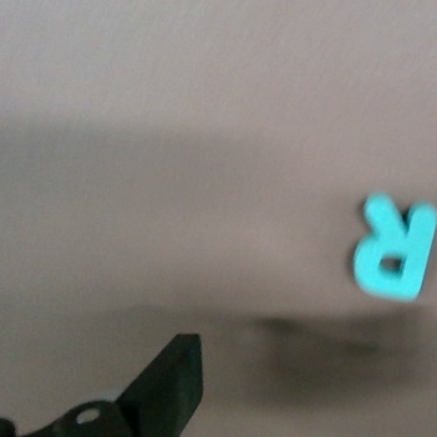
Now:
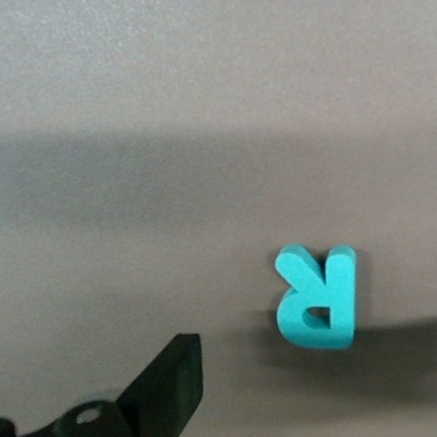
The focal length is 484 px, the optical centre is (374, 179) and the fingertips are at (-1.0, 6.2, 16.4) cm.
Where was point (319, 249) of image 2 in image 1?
[405, 202]
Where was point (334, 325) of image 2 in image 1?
[405, 275]
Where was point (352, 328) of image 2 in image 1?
[421, 280]
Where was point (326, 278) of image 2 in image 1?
[409, 230]
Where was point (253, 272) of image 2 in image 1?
[339, 215]
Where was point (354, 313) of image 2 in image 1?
[425, 266]
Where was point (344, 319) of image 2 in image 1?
[415, 271]
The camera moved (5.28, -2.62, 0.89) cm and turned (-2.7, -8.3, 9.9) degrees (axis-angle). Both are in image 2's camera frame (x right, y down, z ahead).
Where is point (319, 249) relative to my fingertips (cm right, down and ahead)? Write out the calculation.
Same point in image 1: (405, 202)
Lens distortion: small
Without the rotation = (405, 202) rotated by (2.7, 8.3, -9.9) degrees = (478, 168)
Parallax in x = 478 − 319 = 159 px
Pixels from centre = 478 − 374 = 104 px
Depth = (focal length × move right − pixels from centre × move ahead) ÷ parallax = (484 × 5.28 − 104 × 0.89) ÷ 159 = (2555.52 − 92.56) ÷ 159 = 2462.96 ÷ 159 = 15.5 cm
Right of the camera = (x − centre x) × depth ÷ focal length = (319 − 374) × 15.5 ÷ 484 = -1.8 cm
Down from the camera = (y − centre y) × depth ÷ focal length = (249 − 179) × 15.5 ÷ 484 = 2.2 cm
From the fingertips = (right, down, depth) − fingertips = (-1.8, 2.2, 15.5) − (-1.0, 6.2, 16.4) = (-0.8, -4.0, -0.9) cm
Between the fingers? no
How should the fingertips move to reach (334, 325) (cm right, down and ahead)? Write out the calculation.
Same point in image 1: (405, 275)
Lens distortion: small
Without the rotation = (405, 275) rotated by (2.7, 8.3, -9.9) degrees = (490, 241)
Parallax in x = 490 − 334 = 156 px
Pixels from centre = 490 − 374 = 116 px
Depth = (focal length × move right − pixels from centre × move ahead) ÷ parallax = (484 × 5.28 − 116 × 0.89) ÷ 156 = (2555.52 − 103.24) ÷ 156 = 2452.28 ÷ 156 = 15.7 cm
Right of the camera = (x − centre x) × depth ÷ focal length = (334 − 374) × 15.7 ÷ 484 = -1.3 cm
Down from the camera = (y − centre y) × depth ÷ focal length = (325 − 179) × 15.7 ÷ 484 = 4.7 cm
From the fingertips = (right, down, depth) − fingertips = (-1.3, 4.7, 15.7) − (-1.0, 6.2, 16.4) = (-0.3, -1.5, -0.7) cm
Between the fingers? maybe
